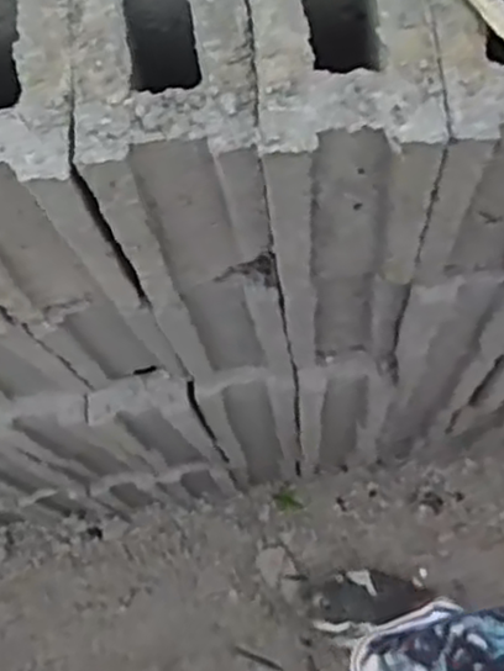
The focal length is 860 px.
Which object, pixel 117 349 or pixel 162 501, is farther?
pixel 162 501

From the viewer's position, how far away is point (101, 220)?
50.0cm

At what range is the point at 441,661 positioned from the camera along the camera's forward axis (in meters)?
0.681

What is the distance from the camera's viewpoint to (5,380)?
0.777 meters

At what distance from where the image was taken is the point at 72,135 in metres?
0.450

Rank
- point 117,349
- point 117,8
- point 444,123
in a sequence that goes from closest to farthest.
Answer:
point 444,123 → point 117,8 → point 117,349

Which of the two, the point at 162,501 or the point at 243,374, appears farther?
the point at 162,501

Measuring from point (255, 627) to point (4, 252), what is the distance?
0.942 meters

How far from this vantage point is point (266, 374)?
32.66 inches

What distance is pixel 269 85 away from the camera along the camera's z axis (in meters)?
0.436

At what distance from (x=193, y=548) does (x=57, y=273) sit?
874 millimetres

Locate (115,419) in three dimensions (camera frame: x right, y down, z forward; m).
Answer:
(-0.130, 0.080, 0.834)

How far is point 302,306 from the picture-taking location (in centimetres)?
66.1

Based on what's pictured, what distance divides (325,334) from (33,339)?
0.248 metres

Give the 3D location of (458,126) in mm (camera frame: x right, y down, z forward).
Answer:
(105, -106, 425)

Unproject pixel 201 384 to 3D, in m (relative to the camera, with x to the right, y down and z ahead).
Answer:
(-0.046, 0.045, 0.808)

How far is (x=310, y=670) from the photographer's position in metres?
1.296

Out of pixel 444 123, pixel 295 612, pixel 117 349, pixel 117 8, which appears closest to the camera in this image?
pixel 444 123

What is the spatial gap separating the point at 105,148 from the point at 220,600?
1038 mm

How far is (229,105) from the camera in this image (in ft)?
1.462

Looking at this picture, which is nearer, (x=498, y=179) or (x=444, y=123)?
(x=444, y=123)

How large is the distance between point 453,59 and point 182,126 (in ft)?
0.478

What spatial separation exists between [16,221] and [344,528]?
98.2 centimetres
